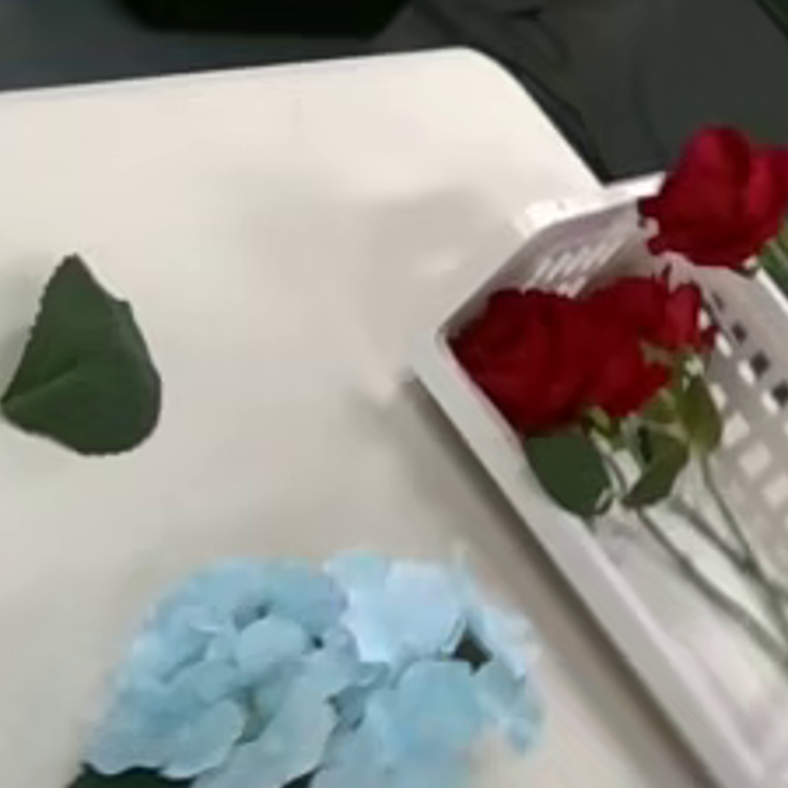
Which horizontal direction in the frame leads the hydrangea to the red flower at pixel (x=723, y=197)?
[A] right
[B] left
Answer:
[A] right
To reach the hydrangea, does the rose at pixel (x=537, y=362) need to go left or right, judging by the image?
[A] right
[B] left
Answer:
[B] left
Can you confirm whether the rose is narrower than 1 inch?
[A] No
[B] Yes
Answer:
[A] No
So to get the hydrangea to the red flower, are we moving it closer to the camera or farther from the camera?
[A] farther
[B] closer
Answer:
[A] farther
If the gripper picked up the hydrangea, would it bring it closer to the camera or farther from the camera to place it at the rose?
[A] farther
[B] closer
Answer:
[A] farther
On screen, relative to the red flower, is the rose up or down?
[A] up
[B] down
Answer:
[B] down
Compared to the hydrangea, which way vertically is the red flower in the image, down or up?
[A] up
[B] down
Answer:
[A] up
